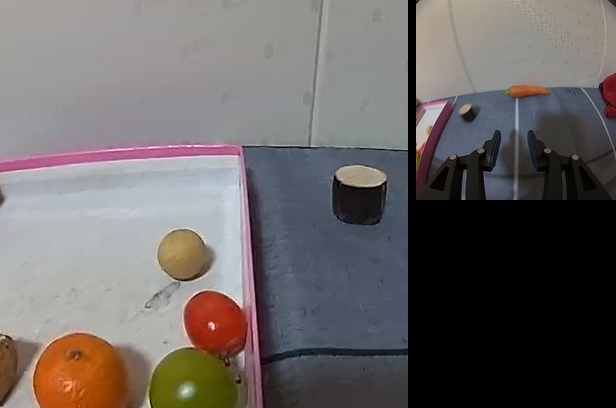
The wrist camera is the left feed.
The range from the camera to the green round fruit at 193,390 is 16 centimetres.
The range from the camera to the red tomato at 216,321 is 19 centimetres.
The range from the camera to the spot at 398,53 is 33 centimetres.
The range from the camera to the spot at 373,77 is 34 centimetres.
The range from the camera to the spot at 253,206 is 30 centimetres.
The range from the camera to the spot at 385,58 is 33 centimetres.
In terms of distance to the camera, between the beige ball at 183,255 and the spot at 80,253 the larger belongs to the spot at 80,253.
